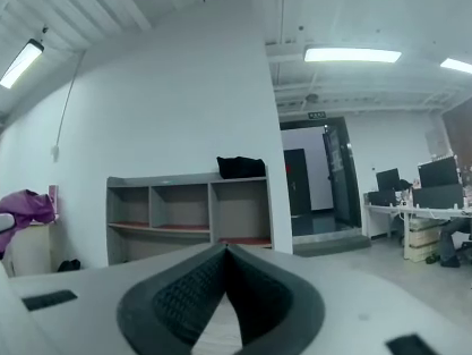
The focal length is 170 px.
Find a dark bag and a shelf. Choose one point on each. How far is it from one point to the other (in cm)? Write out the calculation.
Dark bag: pixel (240, 167), depth ≈ 78.0 cm
Shelf: pixel (191, 209), depth ≈ 87.4 cm
Difference across the image ≈ 33.8 cm
Depth difference = 87.4 - 78.0 = 9.4 cm
Distance = sqrt(difference across the image^2 + depth difference^2) = sqrt(33.8^2 + 9.4^2) = 35.1 cm
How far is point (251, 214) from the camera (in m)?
0.806
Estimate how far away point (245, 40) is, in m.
1.056
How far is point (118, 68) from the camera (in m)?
1.289
